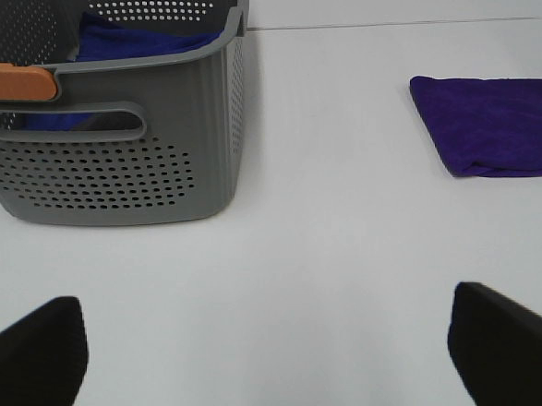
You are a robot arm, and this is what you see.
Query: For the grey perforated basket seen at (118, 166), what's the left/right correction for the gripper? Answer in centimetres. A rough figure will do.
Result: 12 centimetres left.
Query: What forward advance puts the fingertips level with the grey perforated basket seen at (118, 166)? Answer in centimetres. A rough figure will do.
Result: 26 centimetres.
